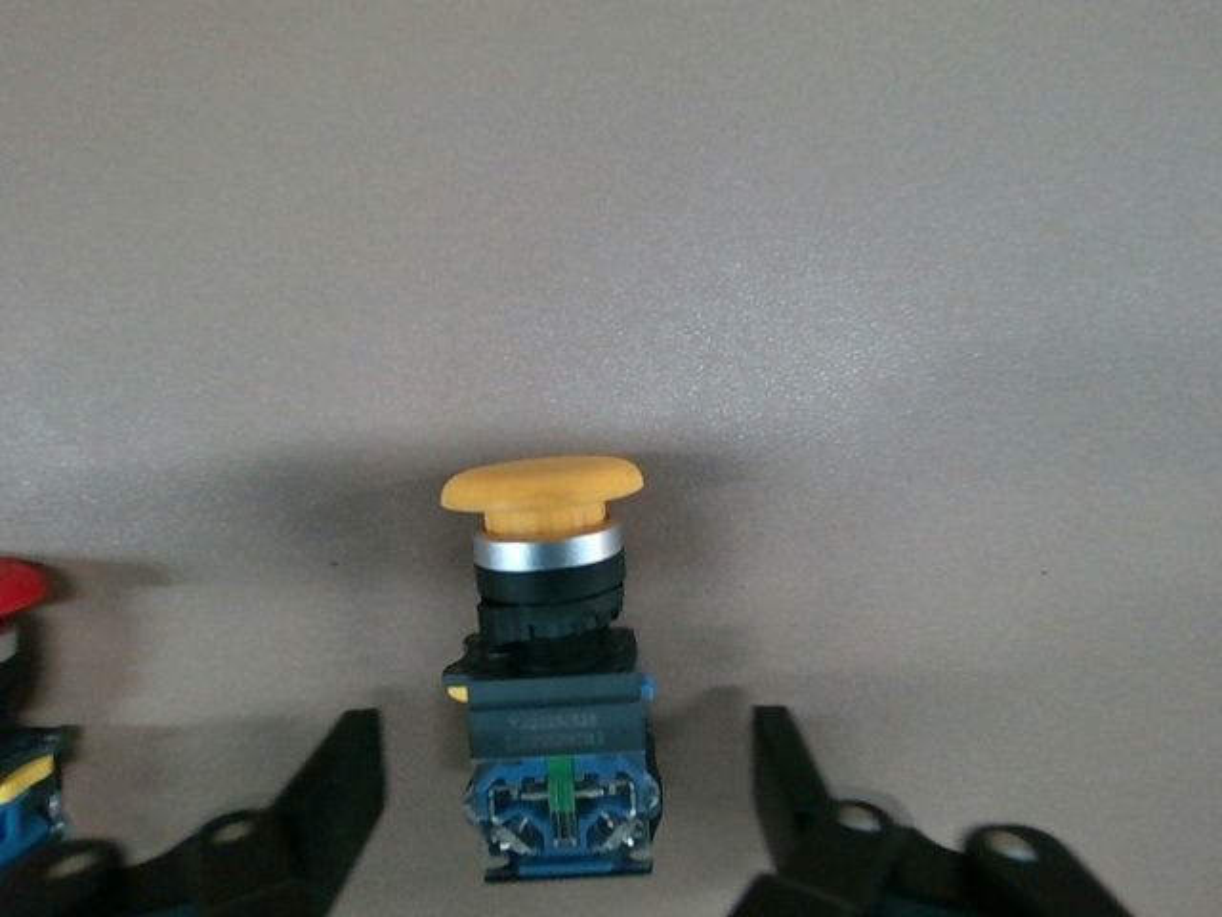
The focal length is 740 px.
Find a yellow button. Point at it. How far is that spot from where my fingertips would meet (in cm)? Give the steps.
Where the fingertips would meet: pixel (567, 730), depth ≈ 16.4 cm
Yellow button: pixel (537, 497), depth ≈ 14.4 cm
Ahead = object depth - fingertip depth = 14.4 - 16.4 = -2.0 cm
Right of the fingertips ≈ -0.4 cm
Down from the fingertips ≈ -5.3 cm
Total distance = √(ahead² + right² + down²) = √((-2.0)² + (-0.4)² + (-5.3)²) = 5.7 cm
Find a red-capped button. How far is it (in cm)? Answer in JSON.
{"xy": [23, 587], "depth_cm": 15.7}
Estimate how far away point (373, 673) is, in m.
0.169
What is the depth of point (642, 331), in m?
0.166
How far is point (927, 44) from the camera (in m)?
0.163
